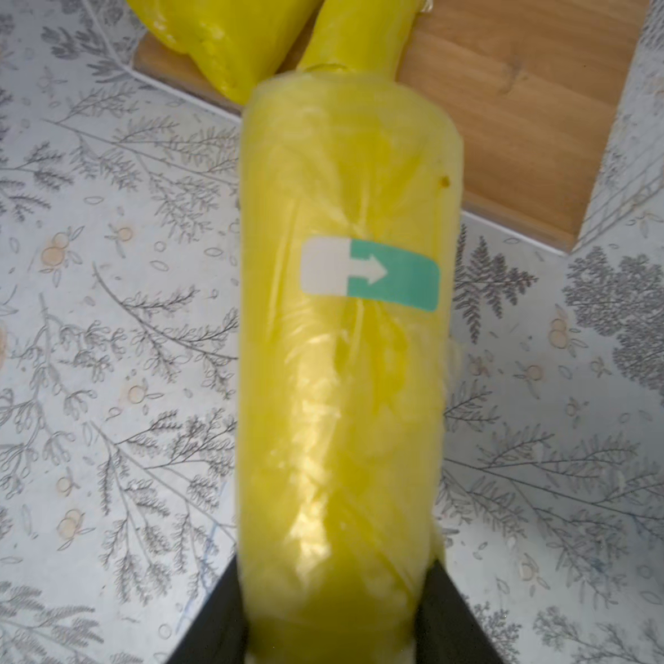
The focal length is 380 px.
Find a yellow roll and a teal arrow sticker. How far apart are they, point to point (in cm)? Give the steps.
Yellow roll: at (351, 151), depth ≈ 7.0 cm
Teal arrow sticker: at (355, 268), depth ≈ 6.8 cm
Gap in the image plane ≈ 2.1 cm
Depth gap = 7.0 − 6.8 = 0.2 cm
Total distance = √(gap in the image plane² + depth gap²) = √(2.1² + 0.2²) = 2.1 cm
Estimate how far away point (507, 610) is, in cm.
19.0
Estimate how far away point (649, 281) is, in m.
0.22
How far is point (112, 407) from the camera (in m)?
0.20
